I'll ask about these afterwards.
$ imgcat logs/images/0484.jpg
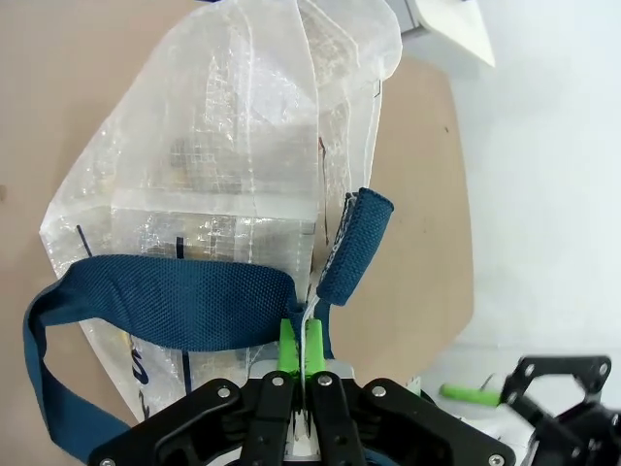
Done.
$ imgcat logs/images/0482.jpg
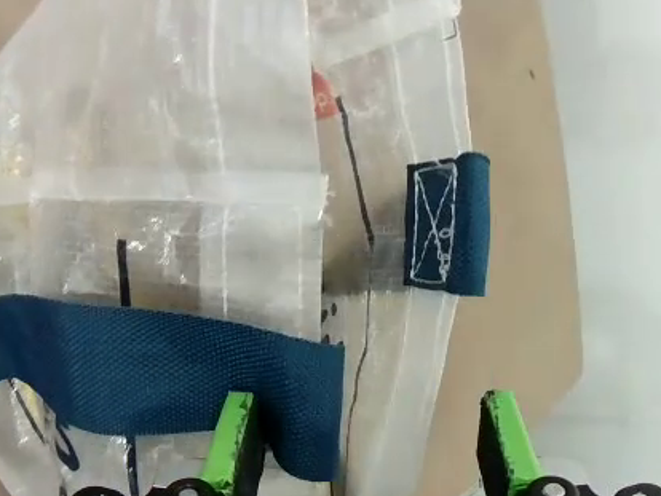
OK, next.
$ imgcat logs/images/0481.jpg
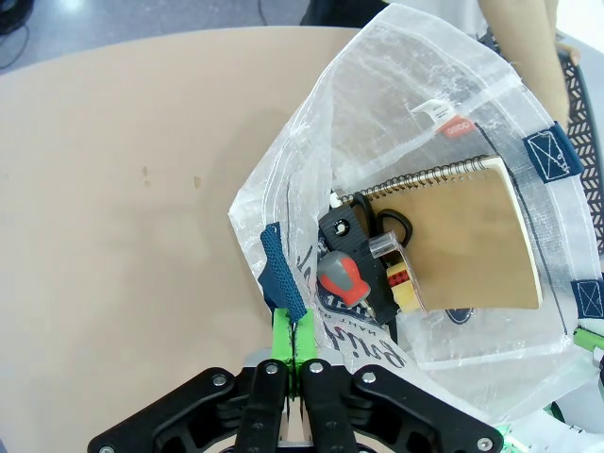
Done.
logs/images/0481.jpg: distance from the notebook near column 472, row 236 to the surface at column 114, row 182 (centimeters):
36
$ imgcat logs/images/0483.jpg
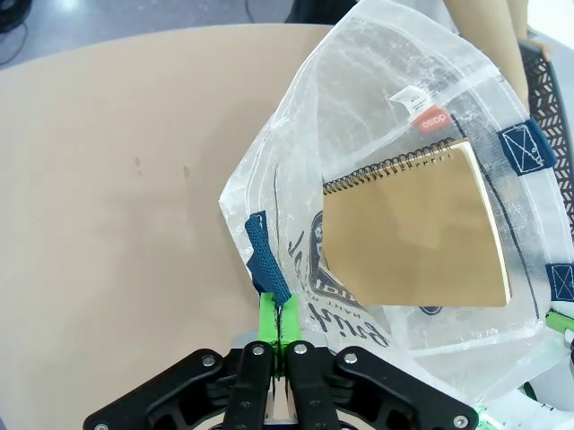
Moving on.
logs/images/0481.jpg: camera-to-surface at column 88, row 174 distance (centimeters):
33
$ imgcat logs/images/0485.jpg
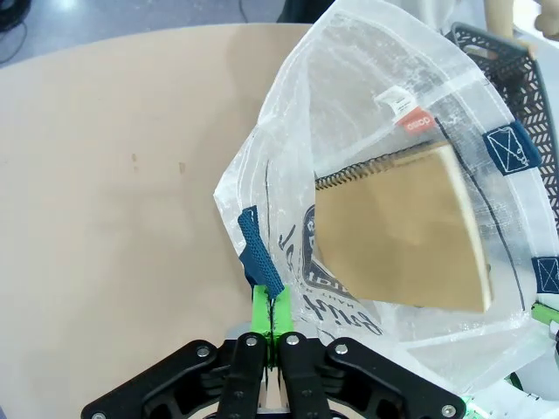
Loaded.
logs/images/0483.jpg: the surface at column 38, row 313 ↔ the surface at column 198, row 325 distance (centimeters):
21
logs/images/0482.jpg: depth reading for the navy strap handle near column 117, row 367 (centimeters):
15
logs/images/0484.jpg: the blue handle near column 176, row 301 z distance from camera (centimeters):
14
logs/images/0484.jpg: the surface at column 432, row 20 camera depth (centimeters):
70
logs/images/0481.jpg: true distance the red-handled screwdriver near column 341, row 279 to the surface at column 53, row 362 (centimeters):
34
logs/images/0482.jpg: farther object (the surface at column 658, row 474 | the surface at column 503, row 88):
surface at column 658, row 474
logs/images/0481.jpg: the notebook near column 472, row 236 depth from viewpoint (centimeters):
26
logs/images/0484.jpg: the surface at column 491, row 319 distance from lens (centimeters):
136
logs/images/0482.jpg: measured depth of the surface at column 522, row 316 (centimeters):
67
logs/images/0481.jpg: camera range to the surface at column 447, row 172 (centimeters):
24
